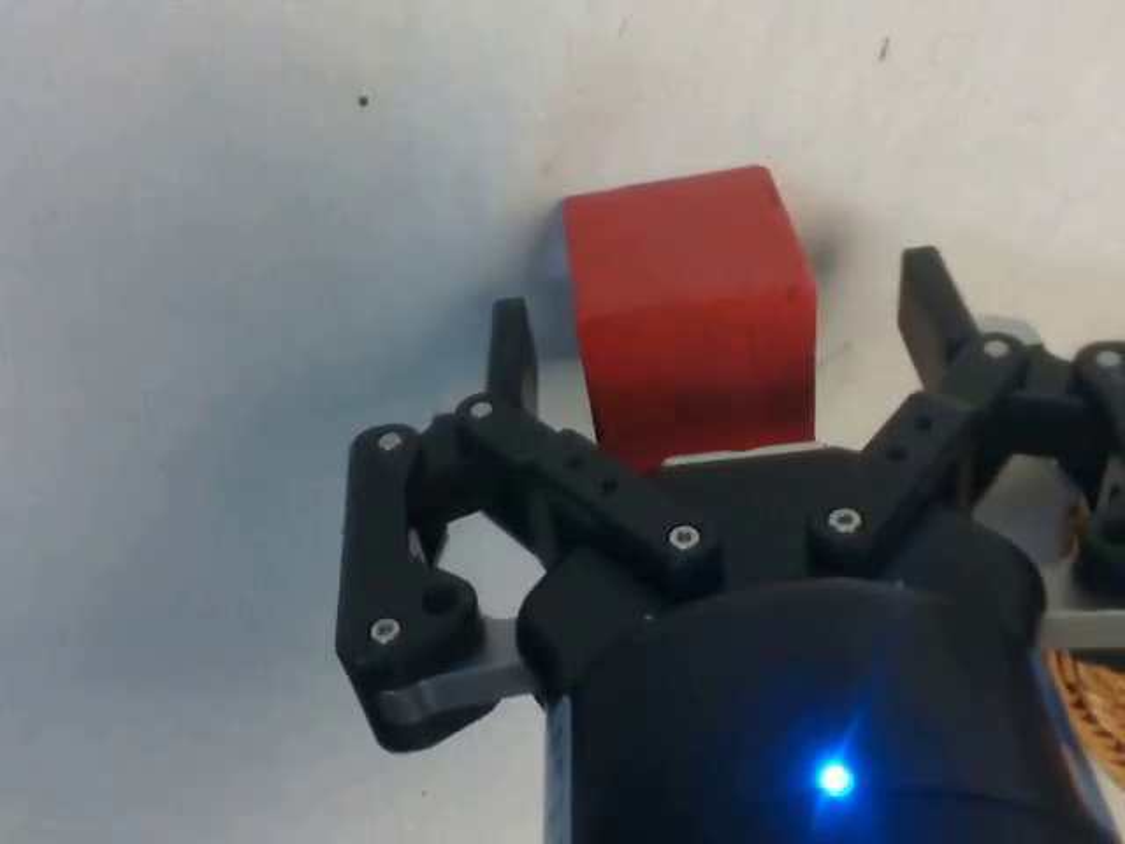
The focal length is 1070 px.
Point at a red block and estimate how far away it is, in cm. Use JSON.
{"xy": [689, 268], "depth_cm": 22.4}
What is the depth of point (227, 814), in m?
0.426
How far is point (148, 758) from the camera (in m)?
0.398
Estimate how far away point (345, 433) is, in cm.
30.0
